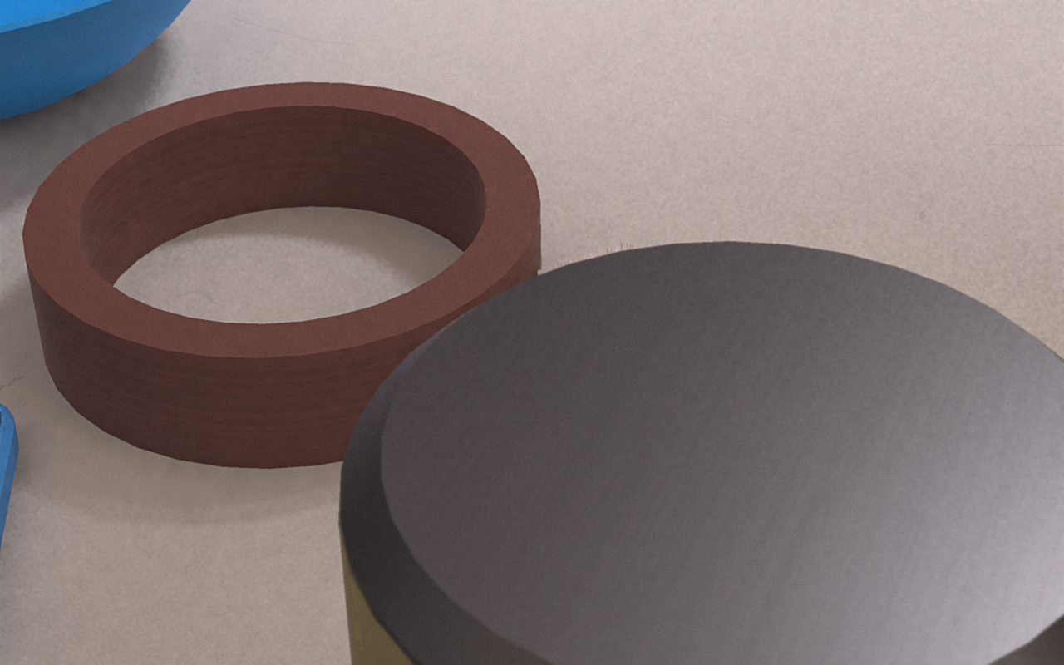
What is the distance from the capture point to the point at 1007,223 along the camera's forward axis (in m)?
0.415

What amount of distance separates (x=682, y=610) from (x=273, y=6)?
1.174ft

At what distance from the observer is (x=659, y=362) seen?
0.193 m

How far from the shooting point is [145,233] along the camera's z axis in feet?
1.338

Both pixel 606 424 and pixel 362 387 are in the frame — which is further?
pixel 362 387

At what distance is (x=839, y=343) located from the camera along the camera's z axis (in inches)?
7.68

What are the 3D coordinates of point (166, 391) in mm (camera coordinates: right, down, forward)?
(-63, 10, 348)

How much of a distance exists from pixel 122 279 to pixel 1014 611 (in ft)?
0.882

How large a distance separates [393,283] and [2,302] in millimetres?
76

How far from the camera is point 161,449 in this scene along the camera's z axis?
1.171ft

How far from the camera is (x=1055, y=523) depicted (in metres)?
0.174

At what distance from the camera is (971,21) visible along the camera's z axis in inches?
19.21

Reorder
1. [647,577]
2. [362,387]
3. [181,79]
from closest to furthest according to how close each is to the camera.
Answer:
[647,577] → [362,387] → [181,79]

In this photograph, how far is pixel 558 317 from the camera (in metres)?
0.199

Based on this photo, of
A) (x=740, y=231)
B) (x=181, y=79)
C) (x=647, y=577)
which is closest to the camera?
(x=647, y=577)

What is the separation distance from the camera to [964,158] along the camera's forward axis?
436 mm

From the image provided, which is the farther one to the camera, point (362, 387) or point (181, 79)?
point (181, 79)

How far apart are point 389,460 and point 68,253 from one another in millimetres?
200

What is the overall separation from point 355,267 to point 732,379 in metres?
0.222

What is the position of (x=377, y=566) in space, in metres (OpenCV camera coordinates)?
(-0.013, 0.020, 0.174)

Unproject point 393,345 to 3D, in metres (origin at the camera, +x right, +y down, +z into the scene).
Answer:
(-0.024, 0.002, 0.346)

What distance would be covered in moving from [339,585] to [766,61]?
0.197 m
